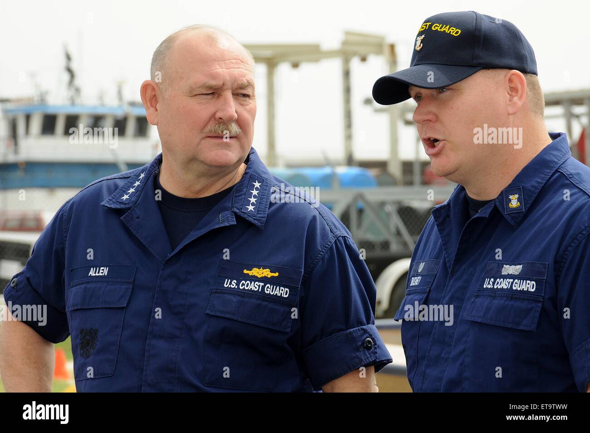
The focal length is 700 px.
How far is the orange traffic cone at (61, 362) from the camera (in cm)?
774.6
